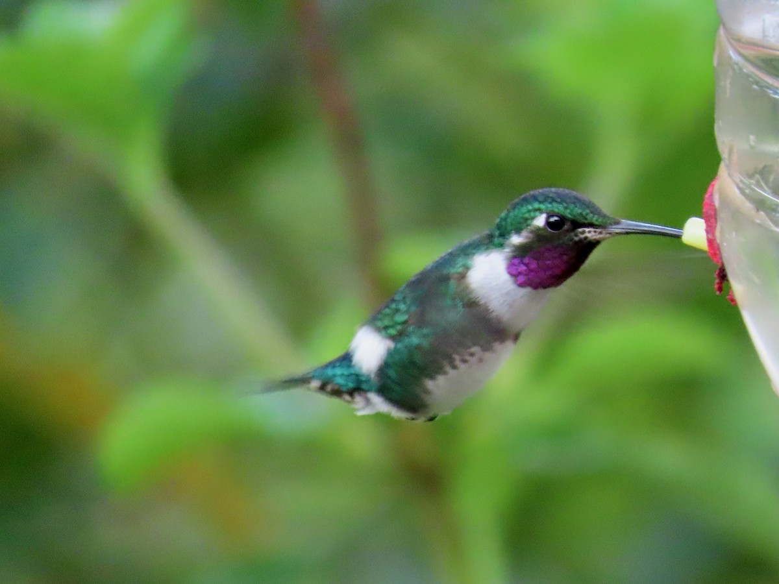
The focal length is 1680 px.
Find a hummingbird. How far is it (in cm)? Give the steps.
Pixel: (465, 310)
Opposite edges: (343, 400), (599, 210)
Apparent span = sqrt((599 - 343)^2 + (400 - 210)^2) = 319 px
True span: about 5.5 cm
Depth = focal length * true span / apparent span = 1680 * 5.5 / 319 = 29.0 cm
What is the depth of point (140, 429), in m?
0.37
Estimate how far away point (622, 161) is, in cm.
38.8
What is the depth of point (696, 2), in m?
0.37
